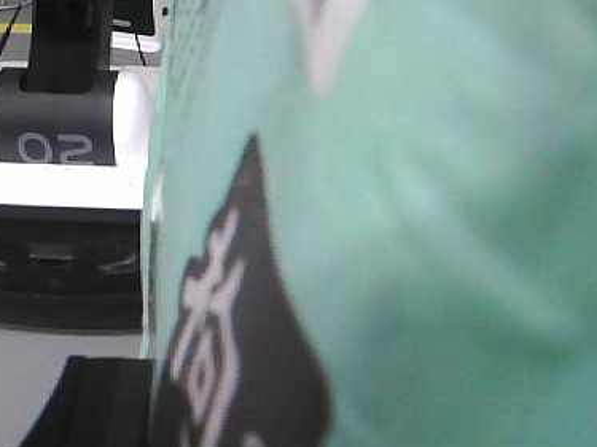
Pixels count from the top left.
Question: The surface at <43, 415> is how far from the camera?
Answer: 101mm

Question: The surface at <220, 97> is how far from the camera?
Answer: 109mm

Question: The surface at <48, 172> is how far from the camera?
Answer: 1329mm

